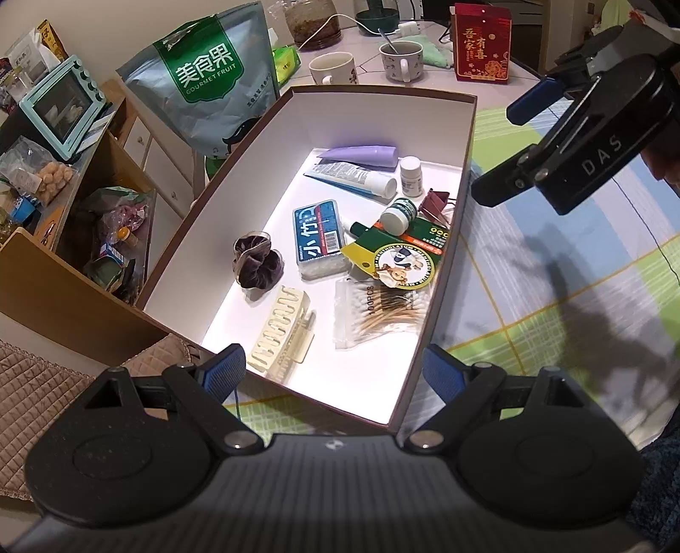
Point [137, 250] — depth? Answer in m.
Maybe 0.930 metres.
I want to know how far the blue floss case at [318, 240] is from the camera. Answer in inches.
Depth: 13.6 inches.
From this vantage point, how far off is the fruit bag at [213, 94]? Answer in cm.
It's 33.3 centimetres away.
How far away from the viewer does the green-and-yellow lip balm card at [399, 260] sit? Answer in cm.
32.5 centimetres, roughly.
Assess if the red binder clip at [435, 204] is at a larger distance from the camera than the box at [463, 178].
yep
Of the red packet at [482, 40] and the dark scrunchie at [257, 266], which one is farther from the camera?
The farther one is the red packet.
